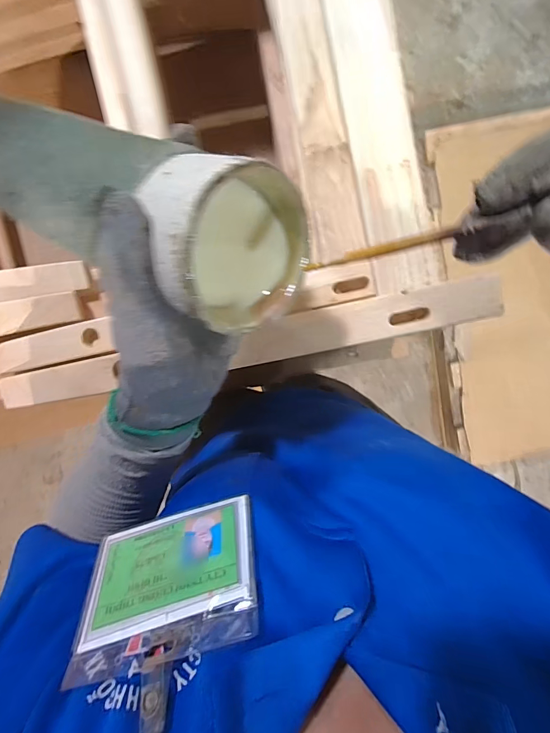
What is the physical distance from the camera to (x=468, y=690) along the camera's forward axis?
157 millimetres

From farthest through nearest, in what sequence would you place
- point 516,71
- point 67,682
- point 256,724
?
point 516,71, point 67,682, point 256,724

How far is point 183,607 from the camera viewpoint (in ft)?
0.671

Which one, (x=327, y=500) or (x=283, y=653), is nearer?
(x=283, y=653)

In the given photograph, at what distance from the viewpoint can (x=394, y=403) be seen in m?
1.370

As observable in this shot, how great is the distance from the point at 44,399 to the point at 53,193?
26.2cm

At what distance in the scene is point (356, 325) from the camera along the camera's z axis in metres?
0.290

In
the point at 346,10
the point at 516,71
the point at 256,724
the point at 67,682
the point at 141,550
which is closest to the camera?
the point at 256,724

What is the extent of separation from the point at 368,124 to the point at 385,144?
1.9 cm

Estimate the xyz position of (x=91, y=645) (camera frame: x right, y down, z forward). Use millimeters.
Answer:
(-95, 145, 206)

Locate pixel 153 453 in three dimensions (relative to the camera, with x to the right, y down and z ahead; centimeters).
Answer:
(-8.0, 5.8, 26.1)

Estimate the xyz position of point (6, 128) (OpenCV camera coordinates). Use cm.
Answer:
(-9.7, -8.6, 14.4)

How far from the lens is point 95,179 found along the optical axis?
174 mm

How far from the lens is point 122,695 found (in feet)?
0.600

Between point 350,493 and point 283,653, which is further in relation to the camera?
point 350,493

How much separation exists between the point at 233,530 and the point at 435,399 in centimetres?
126.8

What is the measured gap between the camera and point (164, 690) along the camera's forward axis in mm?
180

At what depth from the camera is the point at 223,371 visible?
9.90 inches

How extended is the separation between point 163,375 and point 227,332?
0.046m

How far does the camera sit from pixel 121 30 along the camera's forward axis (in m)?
0.290

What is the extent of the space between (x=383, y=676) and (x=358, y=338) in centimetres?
20.0

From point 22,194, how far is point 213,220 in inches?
3.33

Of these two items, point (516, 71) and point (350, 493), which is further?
point (516, 71)
